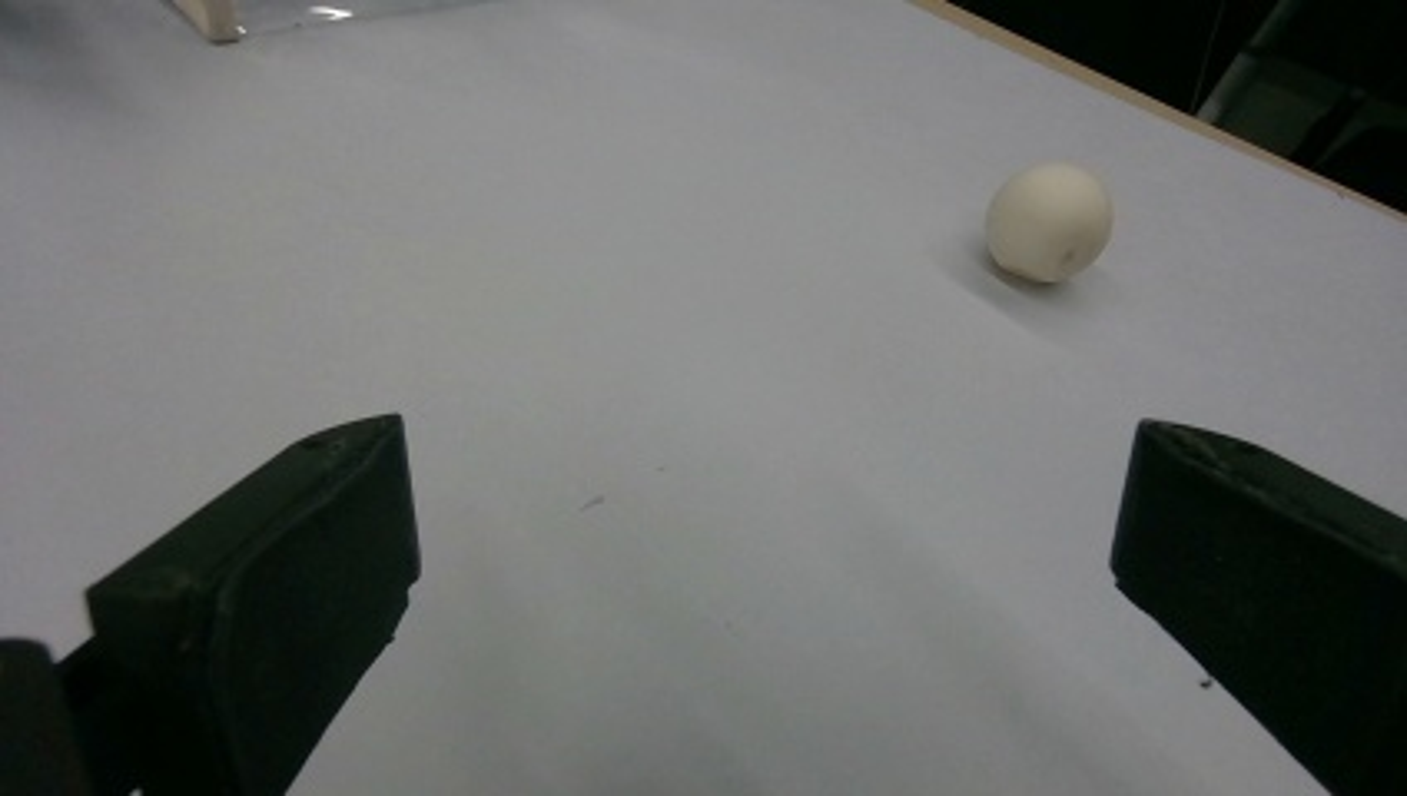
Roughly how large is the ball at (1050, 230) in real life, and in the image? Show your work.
Physical size ≈ 3.9 cm
Edge pixels: (1050, 164), (1050, 283)
Size in pixels = 283 − 164 = 119 px
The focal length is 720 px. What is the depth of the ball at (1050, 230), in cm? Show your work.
Distance from the camera = focal length × physical size ÷ size in pixels = 720 × 3.9 ÷ 119 = 23.6 cm
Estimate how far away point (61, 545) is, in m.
0.142
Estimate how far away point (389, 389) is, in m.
0.180
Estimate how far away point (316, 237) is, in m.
0.215
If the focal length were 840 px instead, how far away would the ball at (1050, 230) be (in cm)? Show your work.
Distance from the camera = focal length × physical size ÷ size in pixels = 840 × 3.9 ÷ 119 = 27.5 cm
